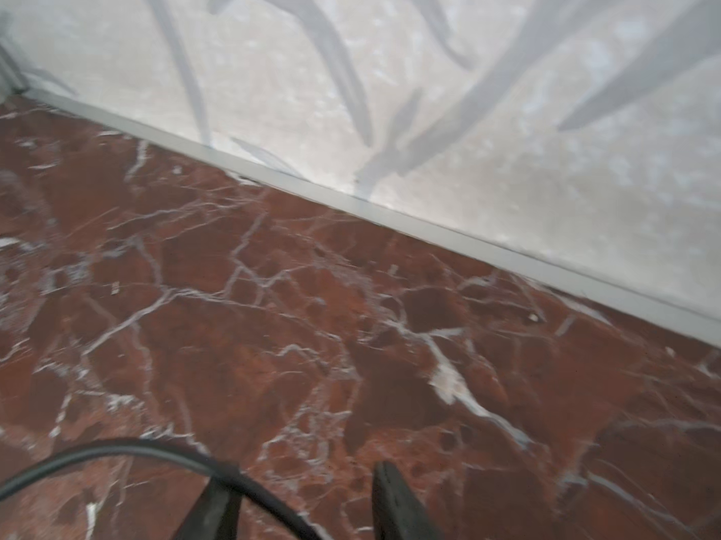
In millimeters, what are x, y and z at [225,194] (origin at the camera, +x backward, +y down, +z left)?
(-332, -72, 138)

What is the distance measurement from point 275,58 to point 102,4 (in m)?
0.205

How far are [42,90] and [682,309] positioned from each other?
0.780 meters

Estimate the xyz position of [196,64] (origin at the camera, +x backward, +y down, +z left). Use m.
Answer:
(-0.320, -0.189, 0.161)

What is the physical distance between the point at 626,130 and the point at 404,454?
225 mm

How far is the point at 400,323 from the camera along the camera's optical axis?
0.872 feet

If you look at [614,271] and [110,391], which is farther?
[614,271]

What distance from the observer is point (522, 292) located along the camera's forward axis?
0.931 ft

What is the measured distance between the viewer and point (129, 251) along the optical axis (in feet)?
0.957

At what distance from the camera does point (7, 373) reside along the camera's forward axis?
22.7cm

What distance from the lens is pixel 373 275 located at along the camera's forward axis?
0.941 ft

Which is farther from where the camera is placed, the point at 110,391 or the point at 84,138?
the point at 84,138

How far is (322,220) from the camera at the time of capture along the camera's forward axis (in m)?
0.317

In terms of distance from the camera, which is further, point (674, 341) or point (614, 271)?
point (614, 271)

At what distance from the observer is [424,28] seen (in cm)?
23.3

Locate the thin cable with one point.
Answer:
(122, 447)

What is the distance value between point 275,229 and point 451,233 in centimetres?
15.7

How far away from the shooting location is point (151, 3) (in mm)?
292
